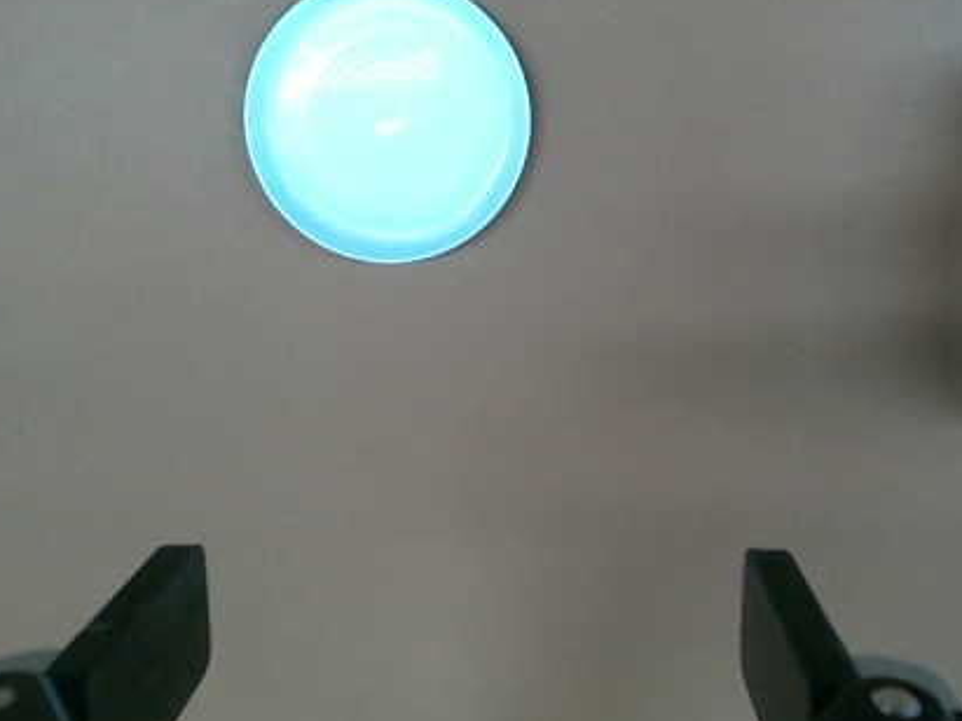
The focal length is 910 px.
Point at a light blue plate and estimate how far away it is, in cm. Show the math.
Pixel: (387, 106)
Endpoints: (244, 119), (530, 119)
Apparent size = 530 − 244 = 286 px
Actual size ≈ 18.6 cm
Distance = focal length × actual size / apparent size = 910 × 18.6 / 286 = 59.2 cm
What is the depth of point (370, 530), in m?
0.644
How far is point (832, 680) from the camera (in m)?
0.114
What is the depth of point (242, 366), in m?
0.629
